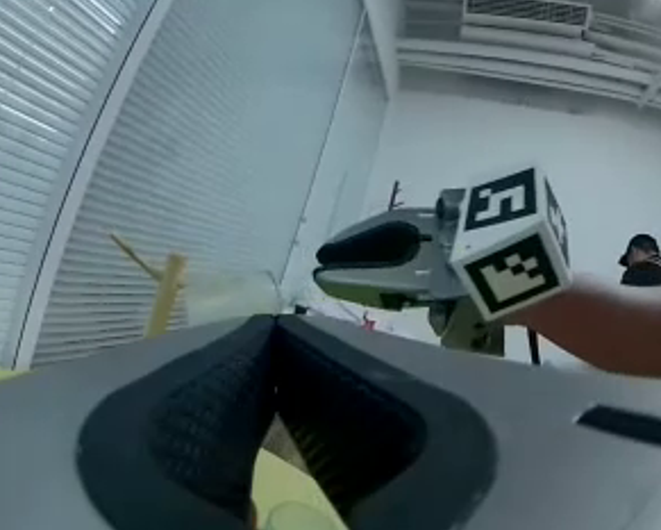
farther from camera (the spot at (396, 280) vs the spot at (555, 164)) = The spot at (555, 164).
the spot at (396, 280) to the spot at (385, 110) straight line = 245.6 cm.
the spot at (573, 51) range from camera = 182.6 cm.
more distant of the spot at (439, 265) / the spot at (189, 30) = The spot at (189, 30).
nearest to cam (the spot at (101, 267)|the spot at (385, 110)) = The spot at (101, 267).
